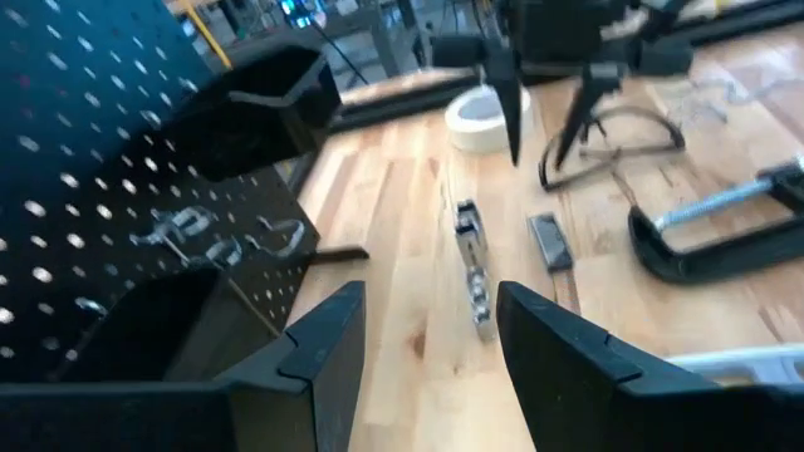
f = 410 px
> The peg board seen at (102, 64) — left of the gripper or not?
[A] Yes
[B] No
[A] Yes
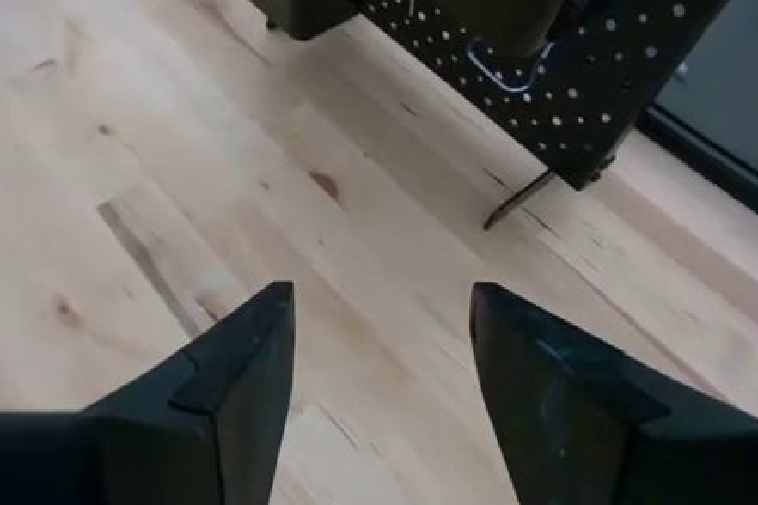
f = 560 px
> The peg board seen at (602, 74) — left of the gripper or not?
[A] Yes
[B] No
[B] No
